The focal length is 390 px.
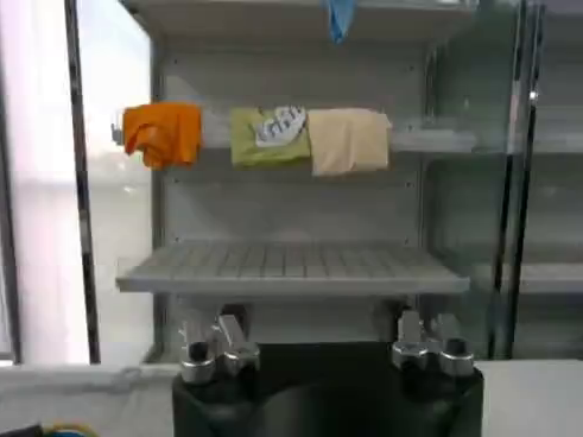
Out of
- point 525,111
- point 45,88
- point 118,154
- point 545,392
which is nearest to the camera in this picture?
point 545,392

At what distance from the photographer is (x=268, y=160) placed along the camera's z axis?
948 mm

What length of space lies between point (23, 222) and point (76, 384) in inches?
57.69

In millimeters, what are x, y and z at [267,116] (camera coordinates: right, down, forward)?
(-57, -246, 964)

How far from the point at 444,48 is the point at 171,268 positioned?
41.61 inches

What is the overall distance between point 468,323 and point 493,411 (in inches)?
27.78

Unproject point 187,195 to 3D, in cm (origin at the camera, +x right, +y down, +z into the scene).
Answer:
(-35.4, -7.8, 135.2)

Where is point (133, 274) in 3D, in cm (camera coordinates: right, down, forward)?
(-40.3, 14.4, 101.6)

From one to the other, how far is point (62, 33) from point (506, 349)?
1.81 m

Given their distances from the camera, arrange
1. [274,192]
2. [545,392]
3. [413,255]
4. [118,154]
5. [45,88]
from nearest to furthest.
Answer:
[545,392] < [118,154] < [413,255] < [274,192] < [45,88]

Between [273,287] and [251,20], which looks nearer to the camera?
[273,287]

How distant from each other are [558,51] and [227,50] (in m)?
1.09

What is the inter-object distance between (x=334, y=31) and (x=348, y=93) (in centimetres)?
40.0

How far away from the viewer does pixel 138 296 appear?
1.22 m

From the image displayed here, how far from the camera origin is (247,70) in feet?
4.34

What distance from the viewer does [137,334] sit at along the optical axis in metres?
1.20

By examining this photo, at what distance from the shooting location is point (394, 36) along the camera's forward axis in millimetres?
1197

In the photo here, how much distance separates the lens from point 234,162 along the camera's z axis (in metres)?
0.95

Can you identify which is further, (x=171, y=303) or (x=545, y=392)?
(x=171, y=303)

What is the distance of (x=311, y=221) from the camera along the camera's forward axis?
1.36 metres

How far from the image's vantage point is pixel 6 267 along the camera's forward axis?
1.62 meters

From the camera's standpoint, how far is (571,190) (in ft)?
4.38

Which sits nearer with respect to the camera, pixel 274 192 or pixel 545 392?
pixel 545 392
